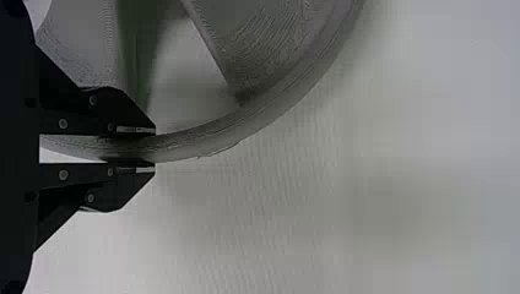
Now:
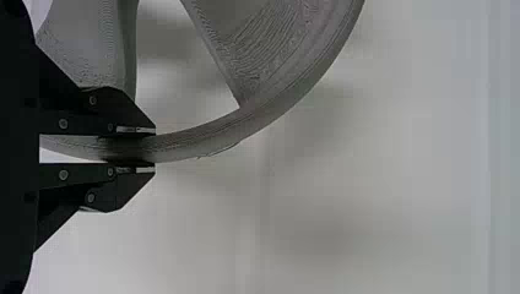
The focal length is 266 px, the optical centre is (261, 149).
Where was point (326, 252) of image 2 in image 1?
[455, 229]
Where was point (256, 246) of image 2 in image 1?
[348, 232]
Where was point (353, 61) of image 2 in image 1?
out of view
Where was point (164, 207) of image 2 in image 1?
[209, 193]
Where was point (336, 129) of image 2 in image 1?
[442, 41]
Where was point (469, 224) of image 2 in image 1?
out of view
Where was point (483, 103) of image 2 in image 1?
out of view
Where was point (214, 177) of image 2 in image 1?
[270, 140]
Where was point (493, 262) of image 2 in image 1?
out of view
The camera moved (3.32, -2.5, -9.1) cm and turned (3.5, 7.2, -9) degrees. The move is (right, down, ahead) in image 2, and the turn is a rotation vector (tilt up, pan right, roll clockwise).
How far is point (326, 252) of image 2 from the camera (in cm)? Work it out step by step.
Same point in image 1: (455, 229)
Lens distortion: small
Without the rotation = (455, 229) rotated by (-3.5, -7.2, 9) degrees = (397, 266)
Shift in x = 397 - 326 = 71 px
Pixels from centre = 397 - 261 = 136 px
Depth = (focal length · move right - pixels from centre · move ahead) / shift = (266 · 3.32 - 136 · (-9.1)) / 71 = (883.12 - (-1237.6)) / 71 = 2120.72 / 71 = 29.9 cm
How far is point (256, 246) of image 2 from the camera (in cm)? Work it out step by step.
Same point in image 1: (348, 232)
Lens distortion: small
Without the rotation = (348, 232) rotated by (-3.5, -7.2, 9) degrees = (299, 257)
Shift in x = 299 - 256 = 43 px
Pixels from centre = 299 - 261 = 38 px
Depth = (focal length · move right - pixels from centre · move ahead) / shift = (266 · 3.32 - 38 · (-9.1)) / 43 = (883.12 - (-345.8)) / 43 = 1228.92 / 43 = 28.6 cm
